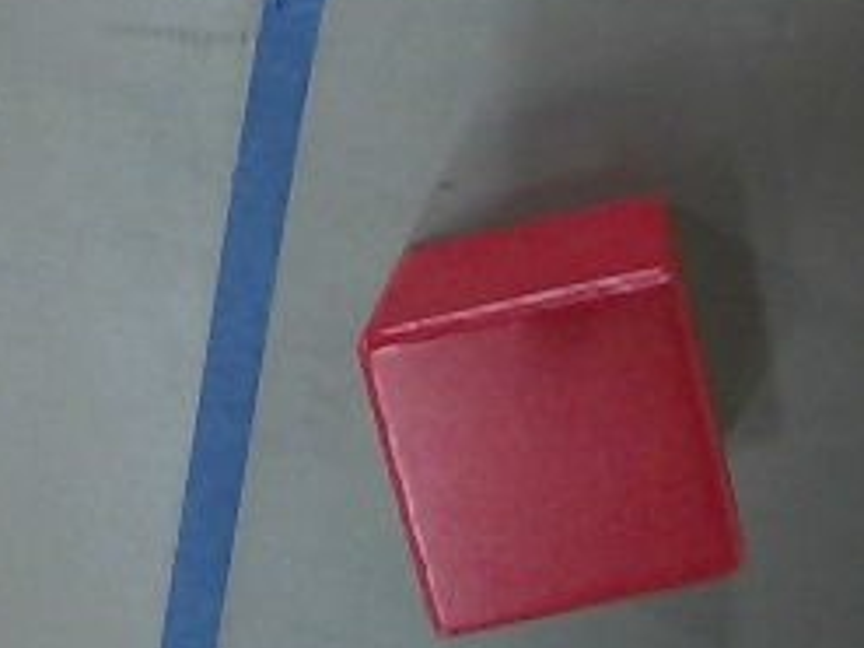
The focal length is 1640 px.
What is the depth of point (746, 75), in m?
0.269
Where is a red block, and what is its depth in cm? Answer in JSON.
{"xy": [529, 352], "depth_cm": 22.2}
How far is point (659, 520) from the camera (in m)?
0.227
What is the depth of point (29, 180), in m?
0.268
